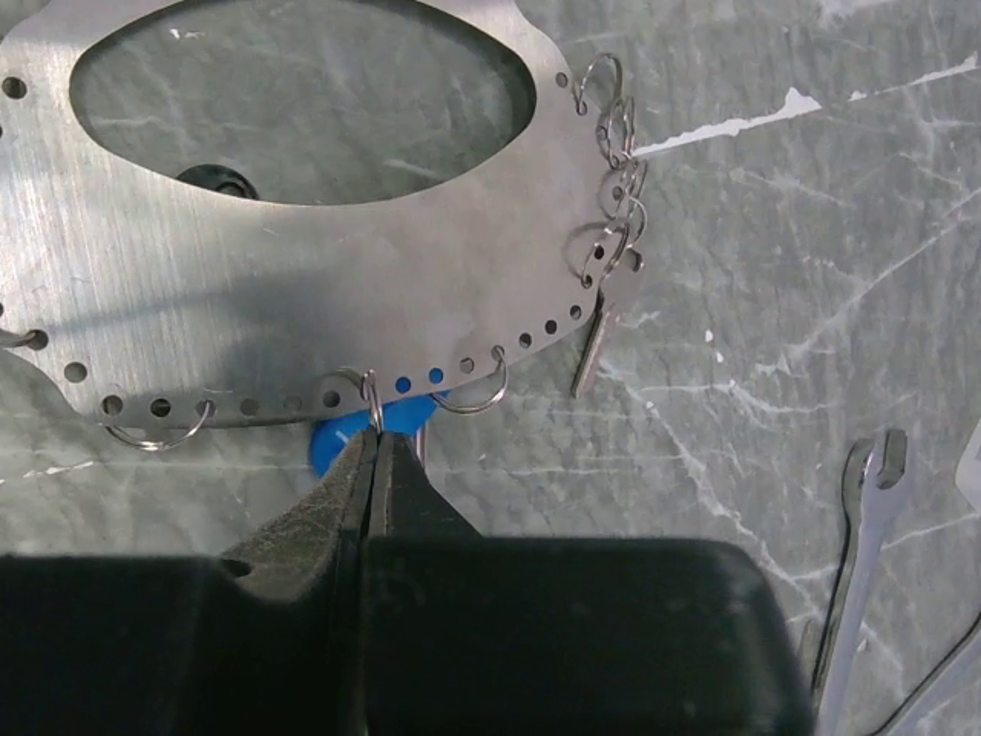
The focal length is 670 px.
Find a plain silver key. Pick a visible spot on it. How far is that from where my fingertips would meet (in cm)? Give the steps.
Where the fingertips would meet: pixel (383, 448), depth ≈ 14.9 cm
Plain silver key: pixel (620, 284), depth ≈ 21.0 cm
Ahead = object depth − fingertip depth = 21.0 − 14.9 = 6.1 cm
Right of the fingertips ≈ 7.3 cm
Down from the fingertips ≈ -4.4 cm
Straight-line distance = √(ahead² + right² + down²) = √(6.1² + 7.3² + (-4.4)²) = 10.5 cm
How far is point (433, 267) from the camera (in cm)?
17.5
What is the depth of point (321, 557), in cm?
7.7
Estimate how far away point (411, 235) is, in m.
0.17
